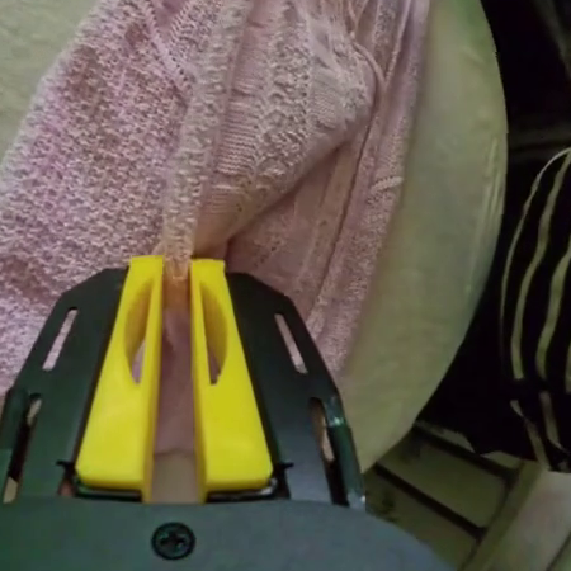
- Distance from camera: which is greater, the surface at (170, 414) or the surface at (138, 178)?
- The surface at (170, 414).
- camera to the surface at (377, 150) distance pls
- Around 23.8cm.
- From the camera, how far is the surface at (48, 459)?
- Around 5.3cm.
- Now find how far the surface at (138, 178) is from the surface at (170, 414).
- Around 12.7cm.
